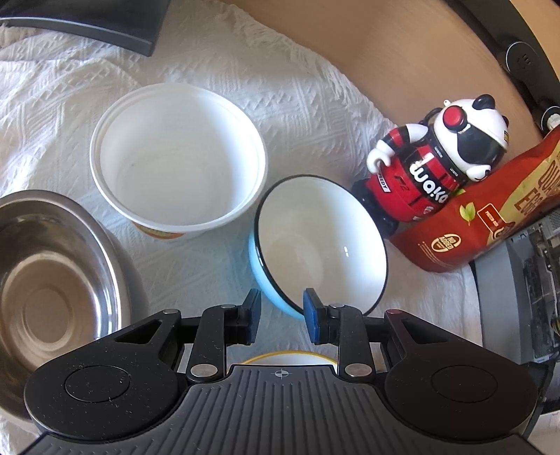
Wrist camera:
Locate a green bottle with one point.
I can't answer that: there isn't a green bottle in the photo.
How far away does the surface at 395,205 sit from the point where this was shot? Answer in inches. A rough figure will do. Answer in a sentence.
The surface at 395,205 sits about 12 inches away.
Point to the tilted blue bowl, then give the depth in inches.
322,241, 11 inches
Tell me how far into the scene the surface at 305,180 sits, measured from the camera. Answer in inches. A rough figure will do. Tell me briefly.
Around 9 inches.
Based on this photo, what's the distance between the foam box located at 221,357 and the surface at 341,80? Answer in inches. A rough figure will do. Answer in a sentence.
This image doesn't seem to have a foam box in it.
